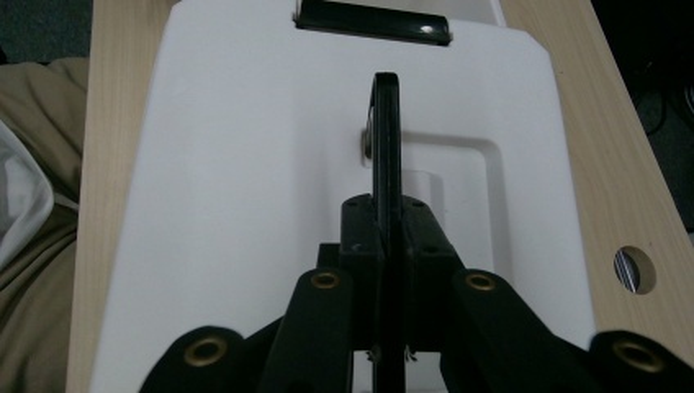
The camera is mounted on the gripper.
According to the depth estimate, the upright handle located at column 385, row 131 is 9 cm from the camera.
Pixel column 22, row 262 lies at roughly 35 cm from the camera.
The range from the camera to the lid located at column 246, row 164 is 12 cm.
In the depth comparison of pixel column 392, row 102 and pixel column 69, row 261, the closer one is pixel column 392, row 102.
